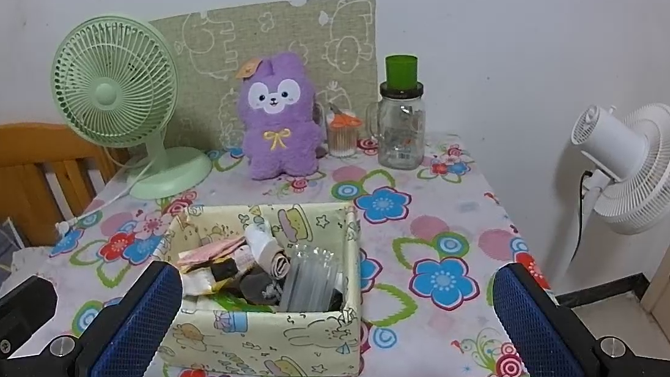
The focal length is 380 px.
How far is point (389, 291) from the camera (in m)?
0.401
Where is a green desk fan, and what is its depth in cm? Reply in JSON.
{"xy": [118, 100], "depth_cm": 48.1}
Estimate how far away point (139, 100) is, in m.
0.495
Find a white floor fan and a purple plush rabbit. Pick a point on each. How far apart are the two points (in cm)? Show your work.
White floor fan: pixel (627, 160), depth ≈ 57.6 cm
Purple plush rabbit: pixel (276, 119), depth ≈ 61.9 cm
Offset across the image ≈ 67.3 cm
Depth offset = 61.9 - 57.6 = 4.3 cm
Total distance = √(offset across the image² + depth offset²) = √(67.3² + 4.3²) = 67.4 cm
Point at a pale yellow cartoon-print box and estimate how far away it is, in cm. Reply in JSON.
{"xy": [272, 341], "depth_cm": 27.1}
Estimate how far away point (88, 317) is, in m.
0.362
